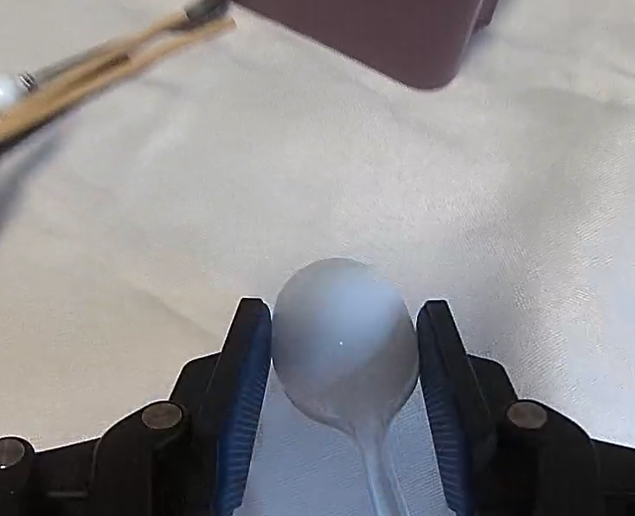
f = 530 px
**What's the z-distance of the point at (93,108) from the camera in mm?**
about 231 mm

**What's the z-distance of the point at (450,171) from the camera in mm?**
about 214 mm

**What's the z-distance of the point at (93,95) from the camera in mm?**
about 235 mm

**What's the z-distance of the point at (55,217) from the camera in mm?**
about 208 mm

